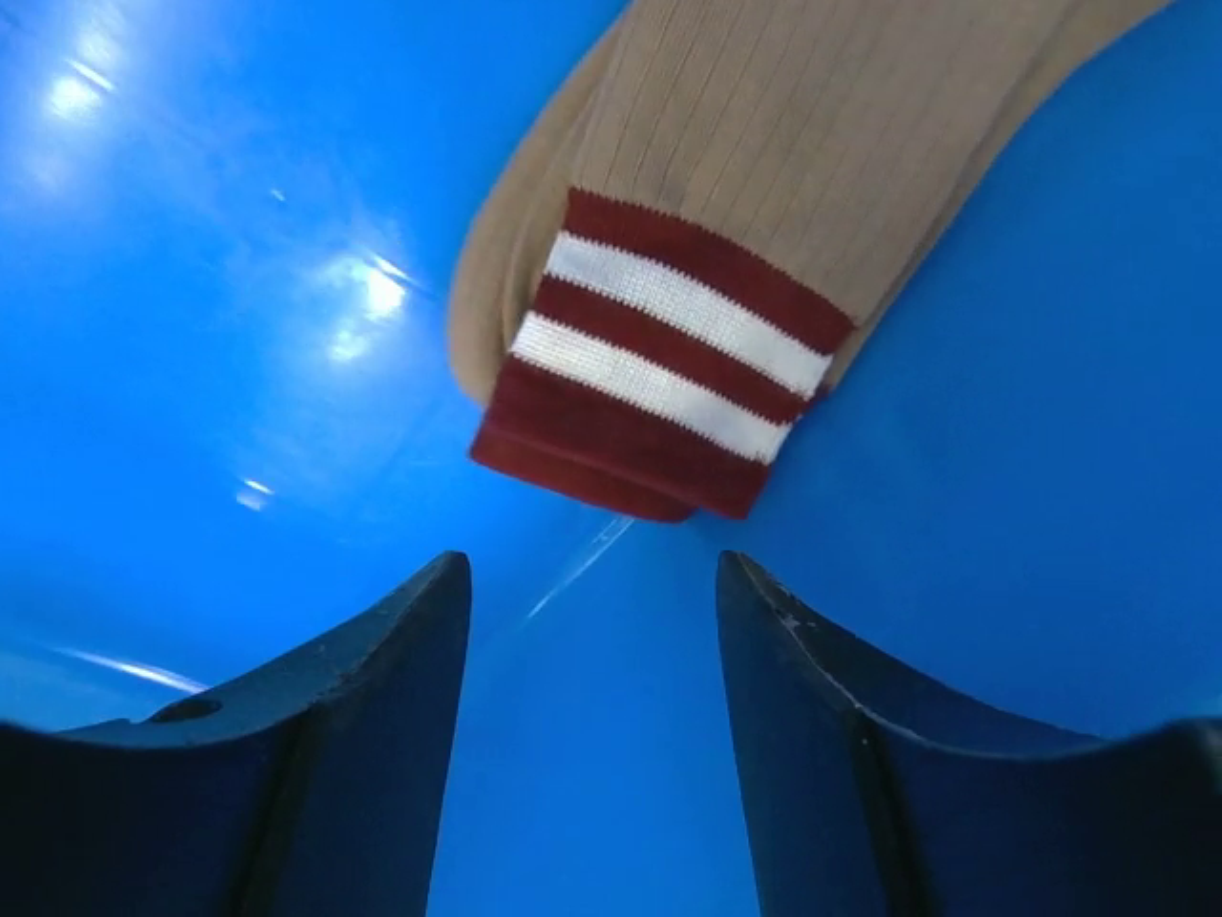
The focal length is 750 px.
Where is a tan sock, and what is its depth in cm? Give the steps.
Position in the image: (757, 186)
Edges: (600, 44), (896, 290)
Size in the image = √((896 − 600)² + (290 − 44)²) = 385 px
Actual size ≈ 8.6 cm
Depth = focal length × actual size ÷ size in the image = 750 × 8.6 ÷ 385 = 16.8 cm
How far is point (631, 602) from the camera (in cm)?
22.0
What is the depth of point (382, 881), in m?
0.087
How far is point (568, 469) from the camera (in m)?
0.188
